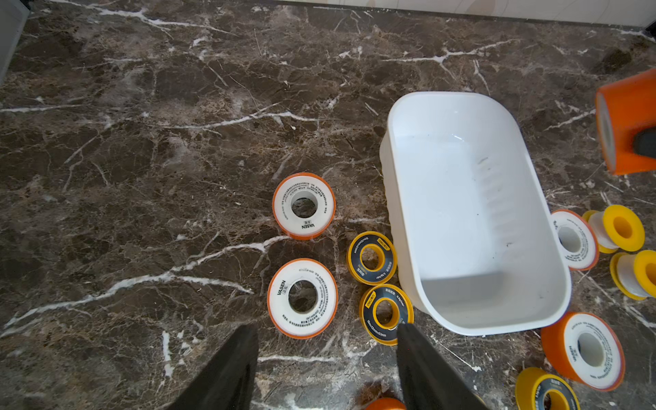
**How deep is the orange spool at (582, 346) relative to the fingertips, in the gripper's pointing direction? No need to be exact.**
10 cm

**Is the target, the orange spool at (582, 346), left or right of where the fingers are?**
right

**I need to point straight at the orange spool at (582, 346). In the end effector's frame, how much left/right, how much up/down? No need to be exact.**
29 cm to the right, 17 cm down

